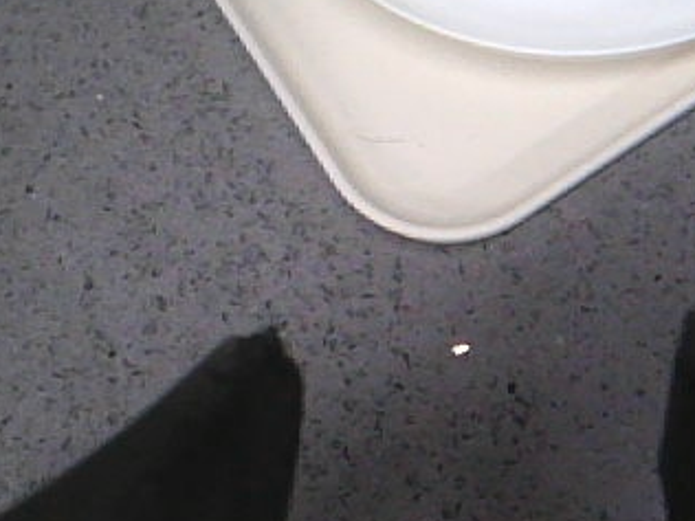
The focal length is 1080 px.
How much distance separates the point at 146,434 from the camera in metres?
0.100

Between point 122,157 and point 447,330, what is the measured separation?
0.100 meters

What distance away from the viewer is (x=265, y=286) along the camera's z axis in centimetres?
27.8

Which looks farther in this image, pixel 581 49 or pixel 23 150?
pixel 23 150

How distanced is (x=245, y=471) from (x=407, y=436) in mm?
153

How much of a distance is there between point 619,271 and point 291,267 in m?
0.082

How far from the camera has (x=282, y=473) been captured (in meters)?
0.123

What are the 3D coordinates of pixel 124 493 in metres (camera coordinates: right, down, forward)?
(-0.017, 0.018, 0.089)

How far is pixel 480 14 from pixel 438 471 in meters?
0.120

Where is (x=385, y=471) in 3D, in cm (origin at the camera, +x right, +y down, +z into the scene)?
(0.9, 4.9, 25.8)

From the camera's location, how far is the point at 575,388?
0.834 ft

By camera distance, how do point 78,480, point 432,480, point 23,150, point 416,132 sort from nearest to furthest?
point 78,480, point 432,480, point 416,132, point 23,150

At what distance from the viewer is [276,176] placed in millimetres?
286

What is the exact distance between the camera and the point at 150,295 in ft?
0.928

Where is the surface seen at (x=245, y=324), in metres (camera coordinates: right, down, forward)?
(-0.025, 0.016, 0.276)

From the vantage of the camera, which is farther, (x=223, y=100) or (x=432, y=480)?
(x=223, y=100)

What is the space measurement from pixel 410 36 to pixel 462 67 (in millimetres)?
18

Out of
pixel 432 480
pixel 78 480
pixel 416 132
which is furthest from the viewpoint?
pixel 416 132

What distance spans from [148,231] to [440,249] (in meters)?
0.076

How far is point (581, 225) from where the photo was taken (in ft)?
0.870

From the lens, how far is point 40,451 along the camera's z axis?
0.276m

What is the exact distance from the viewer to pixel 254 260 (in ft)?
0.920

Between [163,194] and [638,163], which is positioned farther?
[163,194]
